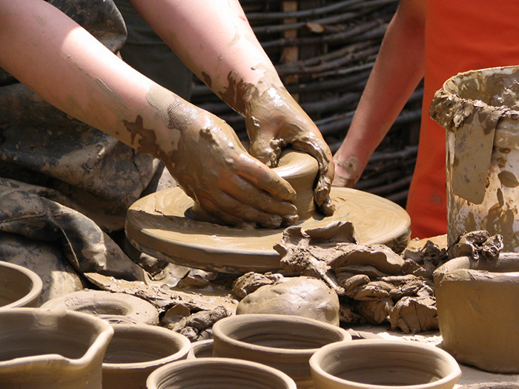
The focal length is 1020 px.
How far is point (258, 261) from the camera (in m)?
1.088
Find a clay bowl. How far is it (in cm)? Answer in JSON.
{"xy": [219, 376], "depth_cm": 76.2}
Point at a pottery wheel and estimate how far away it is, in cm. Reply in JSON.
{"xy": [250, 244], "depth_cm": 111.9}
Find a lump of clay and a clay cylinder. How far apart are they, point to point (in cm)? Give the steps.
Lump of clay: pixel (293, 299), depth ≈ 92.3 cm
Clay cylinder: pixel (382, 366), depth ≈ 78.7 cm
Difference in the image plane ≈ 7.4 cm
Depth difference = 92.3 − 78.7 = 13.6 cm
Straight-line distance = √(difference in the image plane² + depth difference²) = √(7.4² + 13.6²) = 15.5 cm
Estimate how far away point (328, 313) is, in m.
0.929
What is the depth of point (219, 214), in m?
1.216
